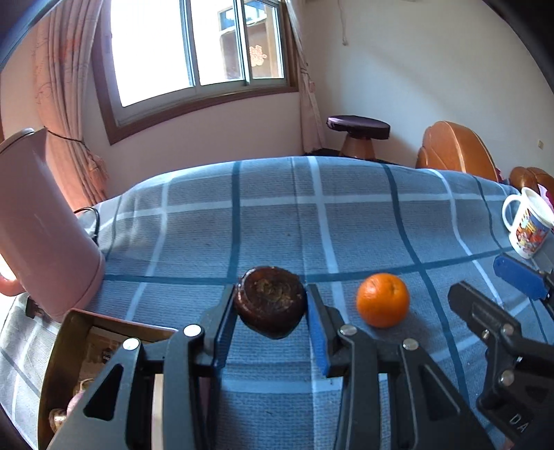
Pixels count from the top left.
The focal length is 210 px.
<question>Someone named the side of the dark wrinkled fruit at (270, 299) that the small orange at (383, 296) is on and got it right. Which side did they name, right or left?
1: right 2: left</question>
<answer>1</answer>
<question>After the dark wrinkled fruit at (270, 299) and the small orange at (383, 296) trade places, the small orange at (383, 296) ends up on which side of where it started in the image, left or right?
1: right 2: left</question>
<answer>2</answer>
